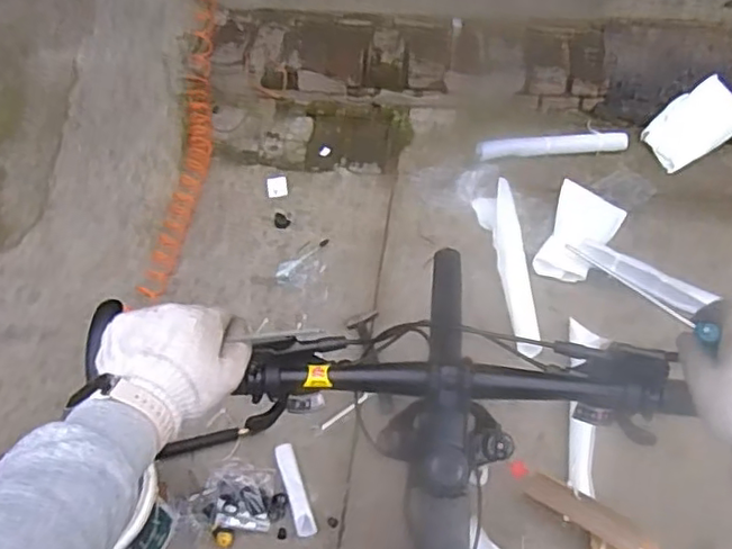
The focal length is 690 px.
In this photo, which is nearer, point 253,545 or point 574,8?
point 253,545

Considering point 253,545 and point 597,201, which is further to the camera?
point 597,201

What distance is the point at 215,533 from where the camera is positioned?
4.961ft

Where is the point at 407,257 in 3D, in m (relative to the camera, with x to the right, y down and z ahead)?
(0.116, -0.049, 1.919)

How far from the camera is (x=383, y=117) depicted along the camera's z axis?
217.6 centimetres

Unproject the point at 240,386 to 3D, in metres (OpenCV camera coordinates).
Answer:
(-0.111, 0.099, 0.615)

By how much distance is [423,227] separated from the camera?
6.428ft

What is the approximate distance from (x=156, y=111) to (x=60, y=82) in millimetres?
311

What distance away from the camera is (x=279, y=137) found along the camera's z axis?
2.16 meters

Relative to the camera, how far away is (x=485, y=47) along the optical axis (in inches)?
85.82

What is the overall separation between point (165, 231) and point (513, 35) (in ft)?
4.02

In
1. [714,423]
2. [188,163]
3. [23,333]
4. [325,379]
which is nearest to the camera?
[714,423]

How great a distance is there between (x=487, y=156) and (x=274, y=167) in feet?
2.10

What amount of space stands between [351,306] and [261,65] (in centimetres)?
87.7

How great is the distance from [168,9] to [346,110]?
0.66 meters

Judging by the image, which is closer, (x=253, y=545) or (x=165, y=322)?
(x=165, y=322)

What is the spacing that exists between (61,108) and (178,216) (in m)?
0.53

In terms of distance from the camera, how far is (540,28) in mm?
2155

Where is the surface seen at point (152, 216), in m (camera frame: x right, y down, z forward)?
(-0.607, -0.165, 1.989)

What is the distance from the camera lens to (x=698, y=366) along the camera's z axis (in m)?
0.57

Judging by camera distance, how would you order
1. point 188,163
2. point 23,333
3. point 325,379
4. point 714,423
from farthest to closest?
1. point 188,163
2. point 23,333
3. point 325,379
4. point 714,423

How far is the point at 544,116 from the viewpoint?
214.4 centimetres

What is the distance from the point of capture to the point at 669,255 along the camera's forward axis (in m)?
1.91
